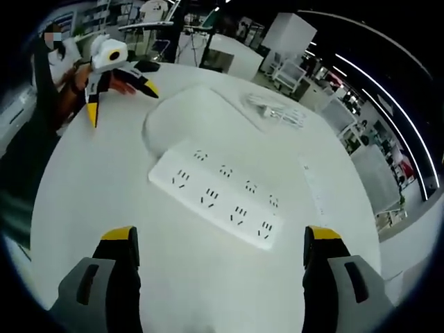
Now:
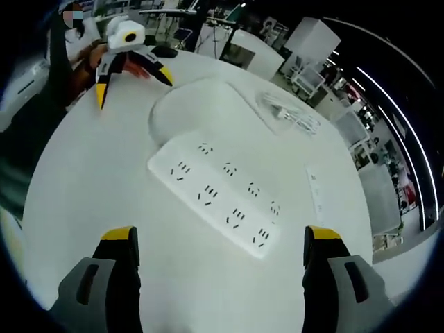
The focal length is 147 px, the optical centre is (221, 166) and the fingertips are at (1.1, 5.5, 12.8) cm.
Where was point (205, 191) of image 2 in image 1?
[206, 194]
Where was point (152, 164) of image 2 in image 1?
[153, 175]
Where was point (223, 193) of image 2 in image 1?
[223, 193]
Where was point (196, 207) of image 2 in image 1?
[200, 209]
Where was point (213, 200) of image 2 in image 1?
[215, 201]
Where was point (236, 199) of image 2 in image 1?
[236, 198]
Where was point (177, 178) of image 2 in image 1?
[179, 186]
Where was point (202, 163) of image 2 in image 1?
[200, 169]
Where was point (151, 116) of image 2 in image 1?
[144, 130]
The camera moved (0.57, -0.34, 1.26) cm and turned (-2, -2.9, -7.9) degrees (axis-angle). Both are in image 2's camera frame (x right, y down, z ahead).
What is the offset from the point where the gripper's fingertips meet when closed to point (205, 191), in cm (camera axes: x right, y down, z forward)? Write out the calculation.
Same point in image 1: (206, 194)
Lens distortion: small
With the camera's turn undone = (206, 194) rotated by (2, 2.9, 7.9) degrees = (210, 187)
Parallax in x = 210 - 205 = 5 px, too small to triangulate
Depth ≈ 18.1 cm
Right of the camera = (x - centre x) × depth / focal length = (205 - 221) × 18.1 / 147 = -2.0 cm
Down from the camera = (y - centre y) × depth / focal length = (191 - 166) × 18.1 / 147 = 3.1 cm
Offset = (right, down, depth) - fingertips = (-2.0, 3.1, 18.1) - (1.1, 5.5, 12.8) = (-3.1, -2.4, 5.3) cm
Between the fingers? no
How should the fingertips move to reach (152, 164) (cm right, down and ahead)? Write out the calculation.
Same point in image 1: (153, 175)
Lens distortion: too large to triangulate
Depth ≈ 18.0 cm
Right of the camera ≈ -9.1 cm
Down from the camera ≈ -0.3 cm
Offset = (right, down, depth) - fingertips = (-9.1, -0.3, 18.0) - (1.1, 5.5, 12.8) = (-10.2, -5.8, 5.2) cm
Between the fingers? no
